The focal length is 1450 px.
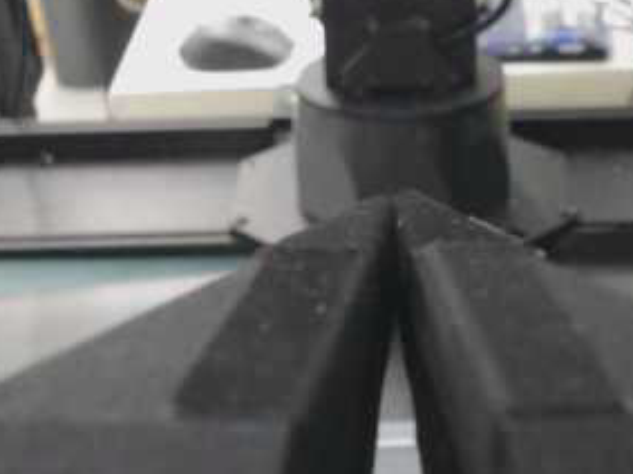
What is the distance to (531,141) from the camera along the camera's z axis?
87.4 centimetres

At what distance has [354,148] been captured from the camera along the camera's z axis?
0.69 m

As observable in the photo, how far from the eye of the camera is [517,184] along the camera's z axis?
76.5 cm

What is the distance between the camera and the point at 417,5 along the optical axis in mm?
650

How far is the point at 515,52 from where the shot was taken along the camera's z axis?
1177 mm

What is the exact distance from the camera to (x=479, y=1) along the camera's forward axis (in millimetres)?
661

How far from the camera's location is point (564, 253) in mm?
749

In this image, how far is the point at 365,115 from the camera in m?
0.68
